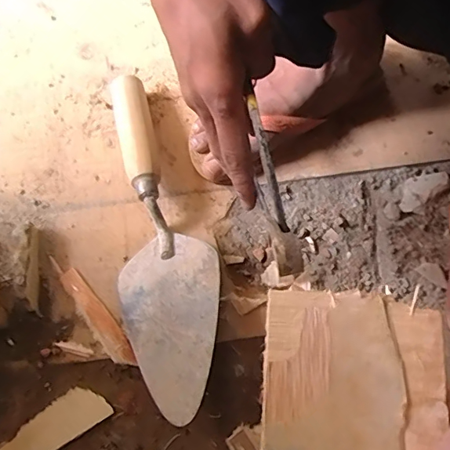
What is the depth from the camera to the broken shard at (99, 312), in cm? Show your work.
Opposite edges: (68, 269), (132, 365)
Real span across the line of sight ≈ 10.2 cm
Span in the image = √((132 − 68)² + (365 − 269)²) = 115 px
Focal length ≈ 460 px
Distance = focal length × real span ÷ span in the image = 460 × 10.2 ÷ 115 = 40.8 cm
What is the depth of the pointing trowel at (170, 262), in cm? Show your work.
Opposite edges: (144, 87), (155, 404)
Real span across the line of sight ≈ 28.4 cm
Span in the image = √((155 − 144)² + (404 − 87)²) = 317 px
Distance = focal length × real span ÷ span in the image = 460 × 28.4 ÷ 317 = 41.2 cm
